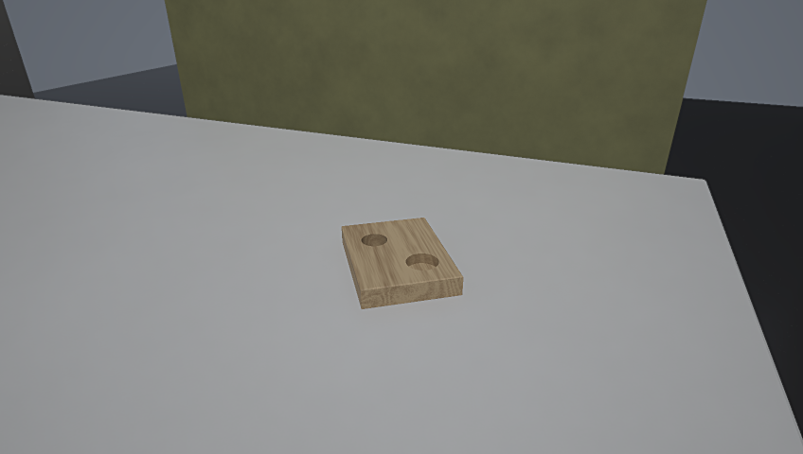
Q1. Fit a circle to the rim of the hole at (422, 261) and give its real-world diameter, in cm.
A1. 1.6

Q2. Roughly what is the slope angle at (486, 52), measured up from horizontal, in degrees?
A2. 90

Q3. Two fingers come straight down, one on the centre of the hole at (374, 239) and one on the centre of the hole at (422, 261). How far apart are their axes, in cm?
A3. 3.3

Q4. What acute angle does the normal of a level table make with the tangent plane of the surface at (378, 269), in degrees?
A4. 90

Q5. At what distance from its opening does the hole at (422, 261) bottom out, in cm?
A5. 0.6

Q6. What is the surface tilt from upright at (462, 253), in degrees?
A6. 90

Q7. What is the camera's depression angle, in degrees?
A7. 27

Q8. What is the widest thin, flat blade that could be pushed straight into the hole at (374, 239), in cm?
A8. 1.4

